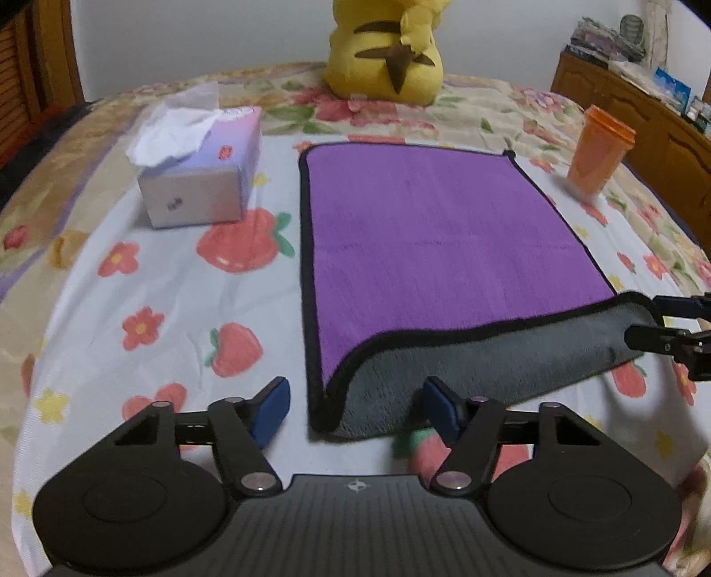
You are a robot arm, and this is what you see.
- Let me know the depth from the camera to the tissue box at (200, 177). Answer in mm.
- 224mm.
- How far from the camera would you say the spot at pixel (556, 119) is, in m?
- Roughly 0.721m from the viewpoint.
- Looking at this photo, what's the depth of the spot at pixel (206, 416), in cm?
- 9.0cm.
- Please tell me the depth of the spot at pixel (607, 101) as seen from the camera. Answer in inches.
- Looks like 40.6in.
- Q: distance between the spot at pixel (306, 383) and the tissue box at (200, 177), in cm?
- That's roughly 17.9cm.
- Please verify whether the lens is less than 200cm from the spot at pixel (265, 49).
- Yes
